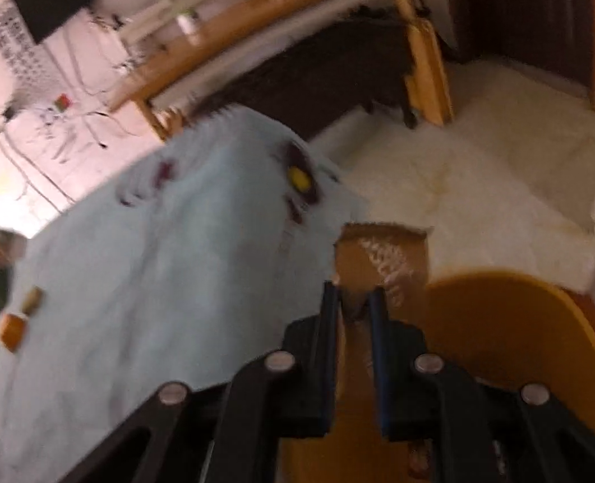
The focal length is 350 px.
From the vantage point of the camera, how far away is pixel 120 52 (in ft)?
4.04

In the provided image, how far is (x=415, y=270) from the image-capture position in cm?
13.0

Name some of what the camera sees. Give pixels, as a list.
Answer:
- orange bin [513, 366]

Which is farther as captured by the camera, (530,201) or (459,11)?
(459,11)

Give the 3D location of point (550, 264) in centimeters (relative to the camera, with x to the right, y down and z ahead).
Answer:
(70.8, 8.0, 78.8)

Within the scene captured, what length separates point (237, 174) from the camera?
252 mm

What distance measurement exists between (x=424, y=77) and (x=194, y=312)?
1.33 meters

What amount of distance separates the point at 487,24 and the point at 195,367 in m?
1.93

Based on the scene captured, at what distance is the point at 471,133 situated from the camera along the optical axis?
1236 millimetres

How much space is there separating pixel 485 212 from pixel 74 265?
42.96 inches

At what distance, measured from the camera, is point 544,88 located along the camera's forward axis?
1.20 metres

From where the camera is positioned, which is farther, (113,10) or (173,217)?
(113,10)

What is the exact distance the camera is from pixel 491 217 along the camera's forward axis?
3.189 feet

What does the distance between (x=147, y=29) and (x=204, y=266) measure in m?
1.50

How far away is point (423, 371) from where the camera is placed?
74 millimetres

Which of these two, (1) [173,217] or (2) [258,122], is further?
(2) [258,122]

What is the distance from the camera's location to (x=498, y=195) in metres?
1.01

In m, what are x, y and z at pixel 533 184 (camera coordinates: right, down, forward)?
(0.794, -0.185, 0.962)
